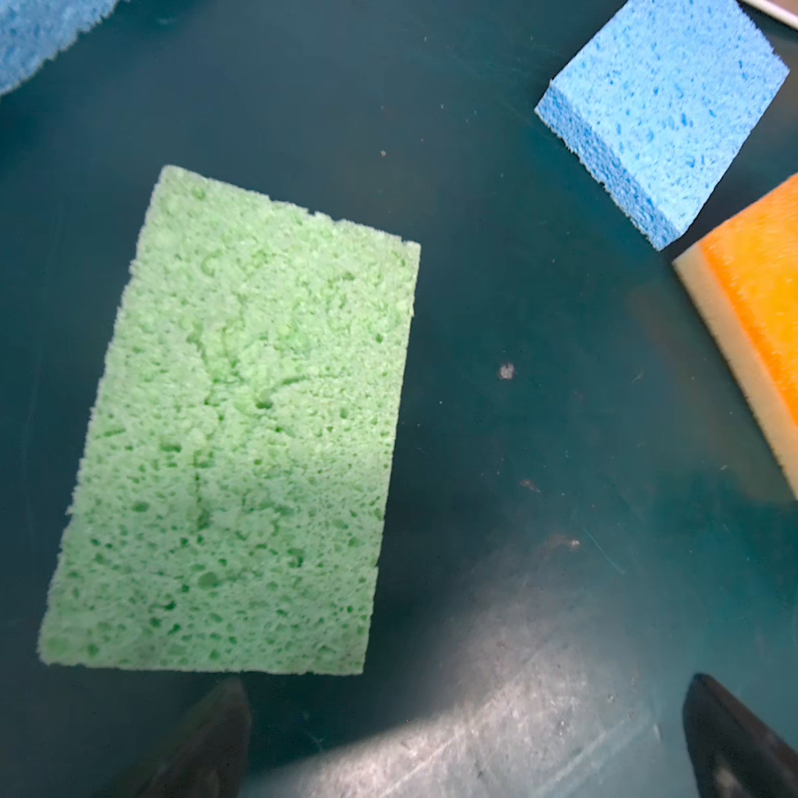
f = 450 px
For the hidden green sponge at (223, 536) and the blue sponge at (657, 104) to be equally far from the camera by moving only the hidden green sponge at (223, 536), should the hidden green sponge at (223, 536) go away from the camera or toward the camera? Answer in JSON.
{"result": "away from the camera"}
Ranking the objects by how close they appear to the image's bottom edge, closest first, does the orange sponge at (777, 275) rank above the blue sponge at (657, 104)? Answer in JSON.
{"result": "yes"}
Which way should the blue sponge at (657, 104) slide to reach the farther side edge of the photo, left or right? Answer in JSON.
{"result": "left"}
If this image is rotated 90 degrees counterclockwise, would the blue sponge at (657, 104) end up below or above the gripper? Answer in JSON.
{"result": "above"}
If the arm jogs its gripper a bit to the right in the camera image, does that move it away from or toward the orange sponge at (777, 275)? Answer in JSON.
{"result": "toward"}
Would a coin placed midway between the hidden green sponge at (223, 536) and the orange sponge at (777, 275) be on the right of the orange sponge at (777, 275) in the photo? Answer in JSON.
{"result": "no"}
